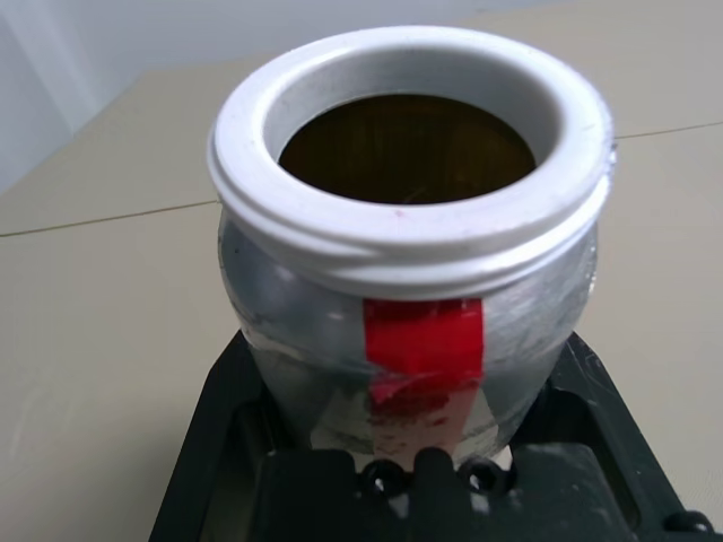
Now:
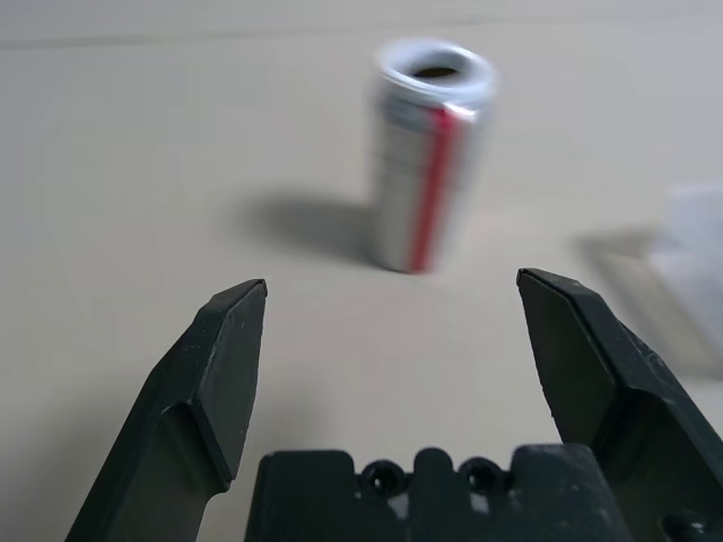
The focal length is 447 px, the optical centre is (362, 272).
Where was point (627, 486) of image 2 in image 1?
on the gripper
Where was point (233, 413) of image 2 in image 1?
on the gripper
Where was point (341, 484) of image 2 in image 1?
on the gripper
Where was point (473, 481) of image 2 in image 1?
on the gripper
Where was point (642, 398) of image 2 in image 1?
on the gripper
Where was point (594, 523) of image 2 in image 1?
on the gripper
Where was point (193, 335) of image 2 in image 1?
on the gripper
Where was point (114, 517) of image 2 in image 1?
on the gripper
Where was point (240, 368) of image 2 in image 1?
on the gripper
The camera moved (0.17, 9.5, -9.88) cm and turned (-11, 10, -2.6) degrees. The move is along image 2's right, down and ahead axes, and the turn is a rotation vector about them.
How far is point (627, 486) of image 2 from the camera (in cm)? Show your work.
Match in image 1: it moves with the camera, so can't triangulate
Depth by eye ≈ 7.7 cm
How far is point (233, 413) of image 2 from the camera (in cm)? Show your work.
Match in image 1: it moves with the camera, so can't triangulate
Depth by eye ≈ 9.2 cm
